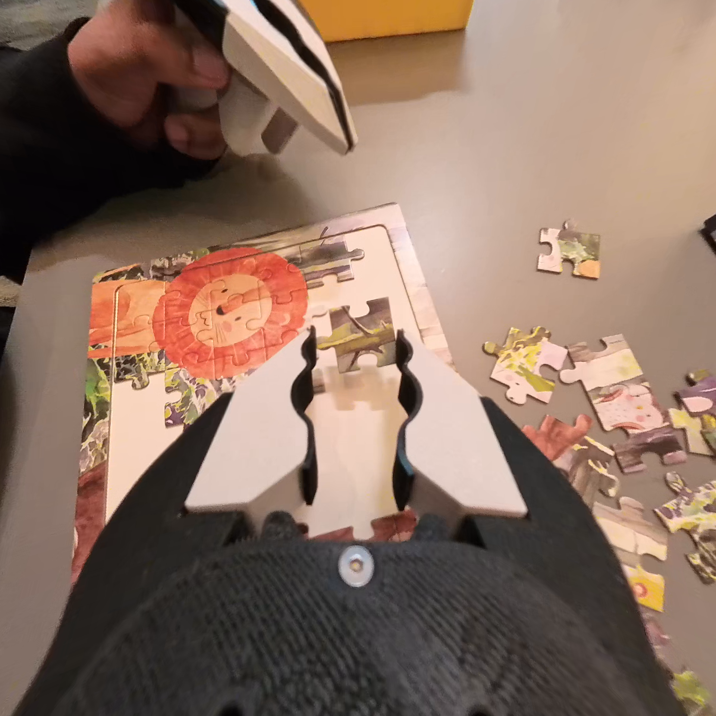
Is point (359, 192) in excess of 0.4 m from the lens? no
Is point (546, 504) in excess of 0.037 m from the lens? yes
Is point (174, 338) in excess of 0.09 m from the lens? yes
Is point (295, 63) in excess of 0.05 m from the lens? yes
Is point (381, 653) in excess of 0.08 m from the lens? no
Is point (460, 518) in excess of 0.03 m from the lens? yes
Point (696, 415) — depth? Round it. 0.15 m
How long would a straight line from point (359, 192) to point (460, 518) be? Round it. 0.21 m
